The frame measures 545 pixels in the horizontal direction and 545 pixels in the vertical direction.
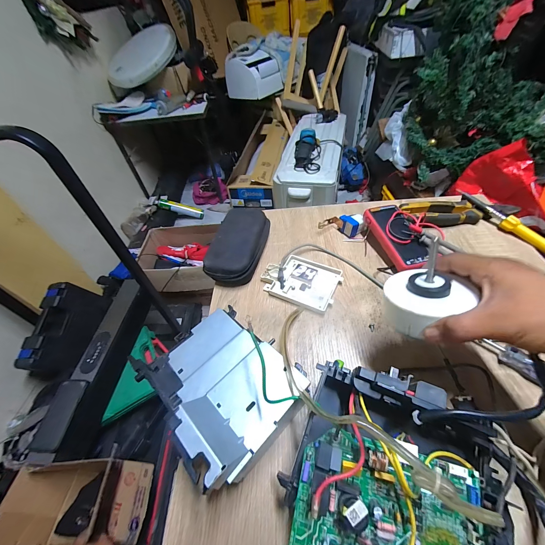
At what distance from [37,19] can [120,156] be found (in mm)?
662

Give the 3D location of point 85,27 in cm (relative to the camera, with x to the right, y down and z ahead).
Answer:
(-92.1, -120.8, 123.6)

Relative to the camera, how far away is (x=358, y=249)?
50.2cm

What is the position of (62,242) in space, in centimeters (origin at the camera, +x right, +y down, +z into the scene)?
(-94.6, -13.5, 112.8)

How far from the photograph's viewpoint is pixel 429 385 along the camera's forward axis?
24.5 centimetres

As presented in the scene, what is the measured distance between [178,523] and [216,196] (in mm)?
1856

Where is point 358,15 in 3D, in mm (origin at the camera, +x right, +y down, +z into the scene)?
(545, -1639, 1596)

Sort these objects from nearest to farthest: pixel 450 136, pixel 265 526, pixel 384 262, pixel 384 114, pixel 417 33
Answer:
pixel 265 526, pixel 384 262, pixel 450 136, pixel 417 33, pixel 384 114

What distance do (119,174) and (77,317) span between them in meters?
1.163

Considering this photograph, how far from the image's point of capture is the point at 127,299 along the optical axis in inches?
33.85

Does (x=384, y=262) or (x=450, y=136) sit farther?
(x=450, y=136)

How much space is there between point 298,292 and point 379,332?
0.143m

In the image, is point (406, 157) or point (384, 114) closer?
point (406, 157)

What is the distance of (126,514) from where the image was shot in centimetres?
59.3

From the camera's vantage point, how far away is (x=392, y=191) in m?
1.341

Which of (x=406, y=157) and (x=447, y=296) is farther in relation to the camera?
(x=406, y=157)

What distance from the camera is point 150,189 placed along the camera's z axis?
186.2 cm

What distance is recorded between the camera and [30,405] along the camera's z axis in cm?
83.5

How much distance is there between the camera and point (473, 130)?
3.015 ft

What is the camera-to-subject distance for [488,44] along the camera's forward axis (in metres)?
0.790

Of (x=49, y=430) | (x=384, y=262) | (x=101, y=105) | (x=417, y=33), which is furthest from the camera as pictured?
(x=101, y=105)

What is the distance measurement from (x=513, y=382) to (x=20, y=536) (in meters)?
0.963

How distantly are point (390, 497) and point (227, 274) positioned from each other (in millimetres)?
362
